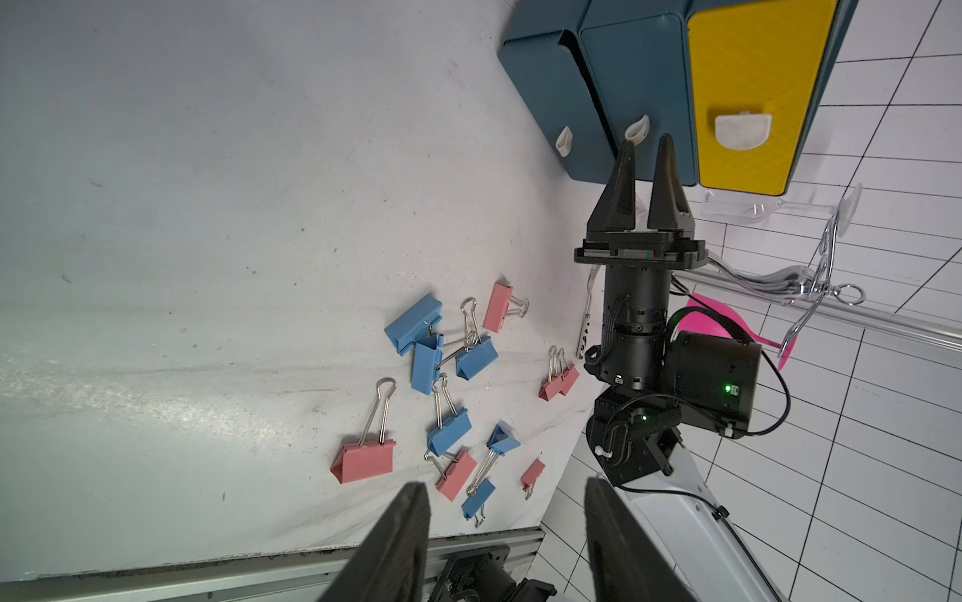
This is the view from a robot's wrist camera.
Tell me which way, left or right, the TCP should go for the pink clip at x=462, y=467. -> Left
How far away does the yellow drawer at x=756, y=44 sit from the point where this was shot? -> About 20.6 centimeters
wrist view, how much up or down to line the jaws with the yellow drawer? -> Up 12.7 centimeters
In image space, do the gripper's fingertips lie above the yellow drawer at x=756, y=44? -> No
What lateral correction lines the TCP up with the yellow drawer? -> Right 15.8 centimeters
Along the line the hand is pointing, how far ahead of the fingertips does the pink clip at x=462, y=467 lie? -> About 22.8 centimeters
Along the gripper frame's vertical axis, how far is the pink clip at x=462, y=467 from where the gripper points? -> Down 27.5 centimeters
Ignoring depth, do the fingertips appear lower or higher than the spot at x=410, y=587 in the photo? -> Higher
